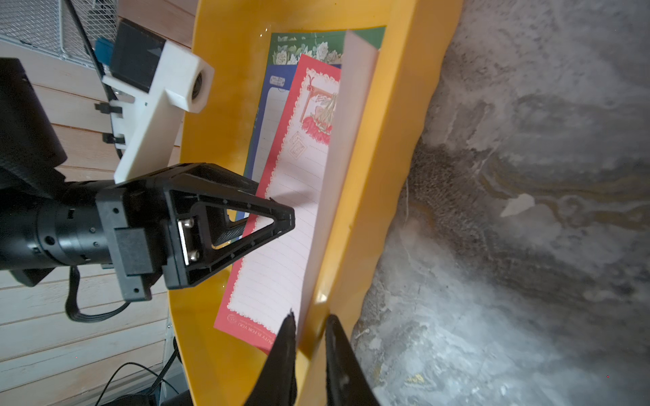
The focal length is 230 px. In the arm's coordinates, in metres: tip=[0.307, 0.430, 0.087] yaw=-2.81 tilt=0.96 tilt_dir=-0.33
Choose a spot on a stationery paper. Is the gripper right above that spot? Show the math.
Stationery paper: at (262, 295)
Going straight down, the gripper lands at: (394, 293)
Error right in the picture ≈ -0.093 m
Error up in the picture ≈ -0.016 m
Picture right, in the arm's axes = (cos(yaw), sin(yaw)) = (cos(-2.81), sin(-2.81)) = (-0.946, -0.326)
Picture up, in the arm's axes = (-sin(yaw), cos(yaw)) = (0.326, -0.946)
Move = error right × picture right + error up × picture up = -0.093 × (-0.946, -0.326) + (-0.016) × (0.326, -0.946) = (0.083, 0.045) m
Target = tip + move = (0.307, 0.430) + (0.083, 0.045) = (0.390, 0.475) m
Length of the move = √(0.083² + 0.045²) = 0.094 m
Lined up (within 0.02 m)? 0.094 ≥ 0.02, so no
